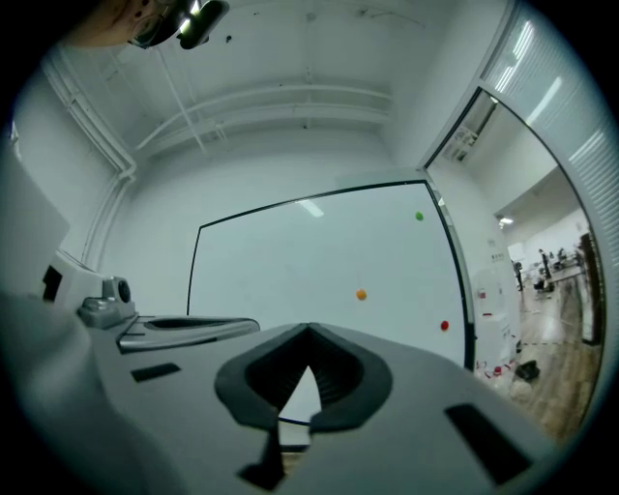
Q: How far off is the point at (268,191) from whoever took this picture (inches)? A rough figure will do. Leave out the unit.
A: 54
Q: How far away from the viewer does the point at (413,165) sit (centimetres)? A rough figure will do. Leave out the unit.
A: 126
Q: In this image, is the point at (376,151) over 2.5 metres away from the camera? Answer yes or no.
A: No.
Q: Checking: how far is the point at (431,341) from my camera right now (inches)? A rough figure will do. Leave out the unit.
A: 13
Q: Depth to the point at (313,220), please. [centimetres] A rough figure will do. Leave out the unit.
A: 57
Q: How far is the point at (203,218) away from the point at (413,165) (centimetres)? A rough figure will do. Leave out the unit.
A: 226
